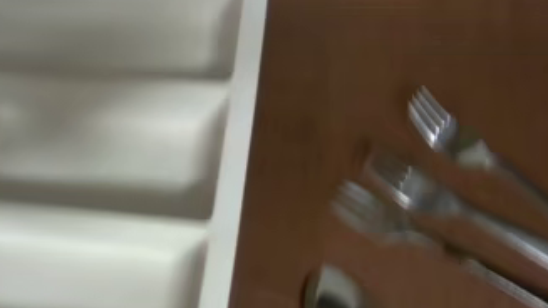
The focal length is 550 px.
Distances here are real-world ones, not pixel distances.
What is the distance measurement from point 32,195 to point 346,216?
0.239 m

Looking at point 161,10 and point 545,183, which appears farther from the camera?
point 161,10

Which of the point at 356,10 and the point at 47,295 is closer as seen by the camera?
the point at 47,295

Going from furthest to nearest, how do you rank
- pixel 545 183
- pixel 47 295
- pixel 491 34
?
pixel 491 34
pixel 545 183
pixel 47 295

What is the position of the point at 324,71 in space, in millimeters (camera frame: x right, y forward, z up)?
(39, 443, 66)

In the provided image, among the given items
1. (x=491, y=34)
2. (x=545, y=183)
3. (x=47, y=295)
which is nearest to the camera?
(x=47, y=295)

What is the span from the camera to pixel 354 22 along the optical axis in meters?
0.459

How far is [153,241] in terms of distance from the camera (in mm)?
371

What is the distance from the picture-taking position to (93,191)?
40.6cm

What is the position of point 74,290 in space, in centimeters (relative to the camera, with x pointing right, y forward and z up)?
(-14.5, 38.1, -9.9)

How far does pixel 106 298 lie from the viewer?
1.243 feet

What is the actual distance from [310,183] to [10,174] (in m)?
0.236

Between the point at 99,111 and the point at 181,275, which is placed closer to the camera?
the point at 181,275

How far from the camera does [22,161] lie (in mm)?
416

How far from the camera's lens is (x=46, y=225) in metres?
0.365

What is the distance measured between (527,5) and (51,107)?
0.393m

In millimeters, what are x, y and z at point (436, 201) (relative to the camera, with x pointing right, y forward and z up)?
(114, 401, -34)

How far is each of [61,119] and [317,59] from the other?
0.704ft

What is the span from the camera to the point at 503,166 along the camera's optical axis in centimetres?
41.0

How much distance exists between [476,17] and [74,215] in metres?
0.348

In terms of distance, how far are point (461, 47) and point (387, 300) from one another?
209 millimetres

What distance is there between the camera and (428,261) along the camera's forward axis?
386 mm

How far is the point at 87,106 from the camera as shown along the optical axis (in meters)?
0.416
